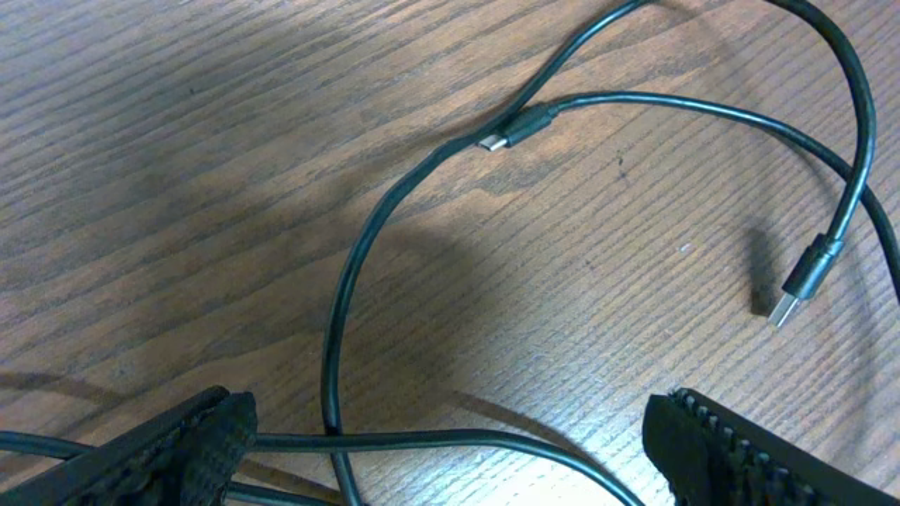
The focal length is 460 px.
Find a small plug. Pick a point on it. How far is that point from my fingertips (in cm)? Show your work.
Where the fingertips would meet: pixel (448, 415), depth ~ 9.5 cm
Small plug: pixel (802, 286), depth ~ 15.7 cm
Forward = object depth - fingertip depth = 15.7 - 9.5 = 6.2 cm
Right of the fingertips ~ 12.2 cm
Down from the fingertips ~ -2.2 cm
Distance = sqrt(forward**2 + right**2 + down**2) = sqrt(6.2**2 + 12.2**2 + (-2.2)**2) = 13.9 cm
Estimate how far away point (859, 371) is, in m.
0.17
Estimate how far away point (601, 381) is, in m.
0.16
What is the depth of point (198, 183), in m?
0.16
